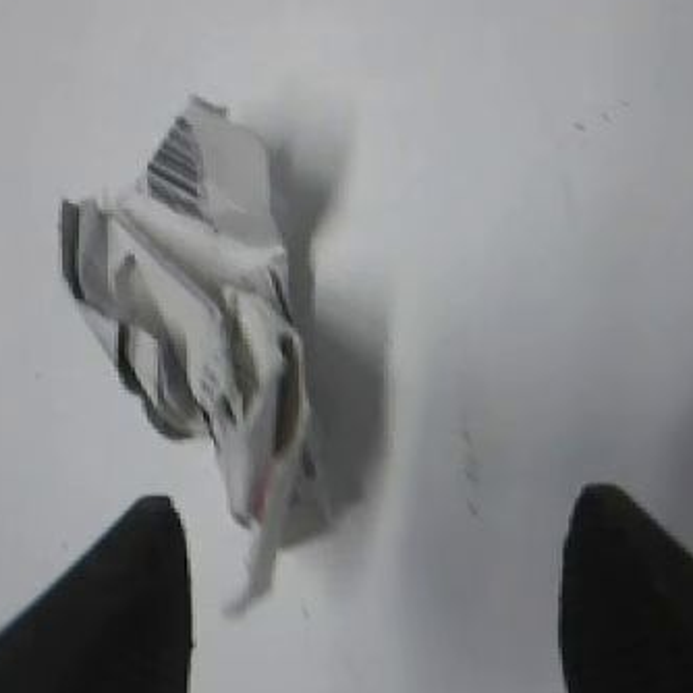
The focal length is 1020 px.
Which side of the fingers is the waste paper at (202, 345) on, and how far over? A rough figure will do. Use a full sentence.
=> The side offset from the fingertips to the waste paper at (202, 345) works out to 29 mm to the left.
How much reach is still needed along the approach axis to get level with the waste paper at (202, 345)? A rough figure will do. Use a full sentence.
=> The axial distance from the jaws to the waste paper at (202, 345) is 62 mm.
